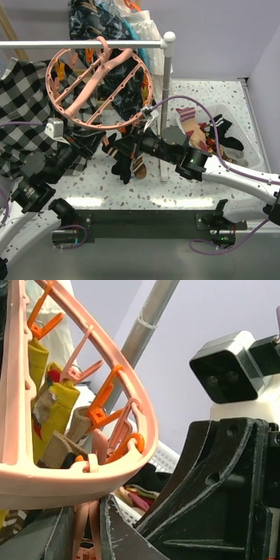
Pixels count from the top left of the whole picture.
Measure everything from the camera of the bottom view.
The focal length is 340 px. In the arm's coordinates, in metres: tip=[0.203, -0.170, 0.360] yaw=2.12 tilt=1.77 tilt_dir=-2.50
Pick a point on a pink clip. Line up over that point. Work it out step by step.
Pink clip: at (87, 558)
Spot straight below the gripper: (87, 500)
Error right in the picture ≈ 0.005 m
Error up in the picture ≈ -0.022 m
Picture right, in the arm's axes = (cos(yaw), sin(yaw)) = (cos(2.12), sin(2.12)) = (-0.522, 0.853)
Picture up, in the arm's axes = (-sin(yaw), cos(yaw)) = (-0.853, -0.522)
Move = error right · picture right + error up · picture up = 0.005 · (-0.522, 0.853) + (-0.022) · (-0.853, -0.522) = (0.016, 0.016) m
Goal = tip + move = (0.203, -0.170) + (0.016, 0.016) = (0.219, -0.154) m
Length of the move = √(0.016² + 0.016²) = 0.023 m
Lined up already (within 0.02 m)? 0.023 ≥ 0.02, so no
